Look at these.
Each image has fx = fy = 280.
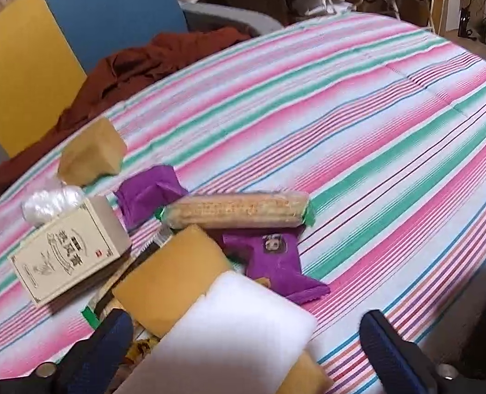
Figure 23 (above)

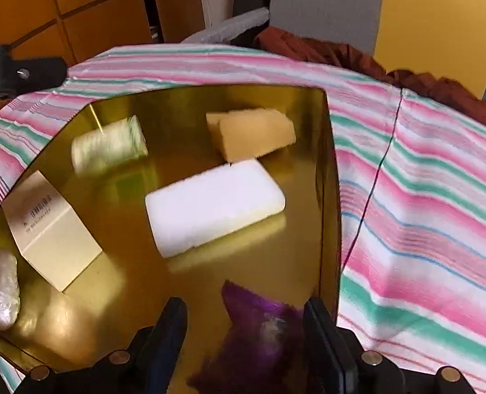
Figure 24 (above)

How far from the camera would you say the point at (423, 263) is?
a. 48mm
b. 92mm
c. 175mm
c
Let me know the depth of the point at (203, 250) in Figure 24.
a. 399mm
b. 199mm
b
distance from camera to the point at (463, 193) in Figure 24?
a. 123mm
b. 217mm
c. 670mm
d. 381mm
b
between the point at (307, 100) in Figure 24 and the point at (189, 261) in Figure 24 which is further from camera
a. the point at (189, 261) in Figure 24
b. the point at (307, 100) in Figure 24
b
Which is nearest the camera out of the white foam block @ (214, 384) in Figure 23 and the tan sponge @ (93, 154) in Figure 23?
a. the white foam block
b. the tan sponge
a
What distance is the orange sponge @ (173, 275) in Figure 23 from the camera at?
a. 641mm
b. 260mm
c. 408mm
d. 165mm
d
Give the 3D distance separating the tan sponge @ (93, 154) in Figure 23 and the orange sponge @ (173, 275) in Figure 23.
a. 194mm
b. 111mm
a
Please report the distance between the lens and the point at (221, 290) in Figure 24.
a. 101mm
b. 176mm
b
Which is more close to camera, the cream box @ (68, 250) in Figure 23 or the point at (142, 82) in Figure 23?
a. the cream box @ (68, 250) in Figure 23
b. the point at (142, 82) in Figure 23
a
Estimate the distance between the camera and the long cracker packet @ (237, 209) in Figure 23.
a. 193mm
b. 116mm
a
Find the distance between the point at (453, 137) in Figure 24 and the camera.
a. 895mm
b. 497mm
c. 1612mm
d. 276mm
d
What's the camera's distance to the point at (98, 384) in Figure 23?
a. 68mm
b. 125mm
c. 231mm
a
